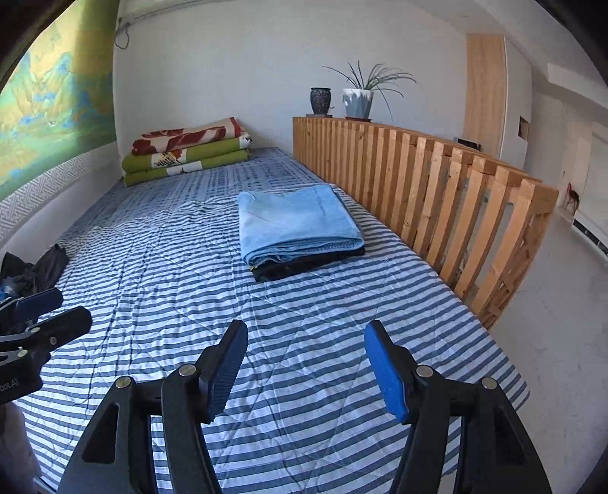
How far is point 133,148 located from point 138,165 (cm)? A straight line from point 133,148 to point 138,165 would be 11.8 cm long.
From the camera, how far is point 138,165 (cm)? The estimated depth of point 138,165 from the camera is 106.6 cm.
What's the depth of point 138,155 in this frame (cm)? From the viewpoint of this photo, point 138,155 is 104.1 cm away.
distance camera point 340,352
[cm] Point 340,352 has a depth from the camera of 30.7 cm.
Which is closest to the camera between point 296,272 and point 311,457? When point 296,272 and point 311,457 are compared by distance to the camera, the closer is point 311,457.
So how far away from us is point 349,459 in this picture (cm)? The camera is separated from point 349,459 by 18.5 cm.
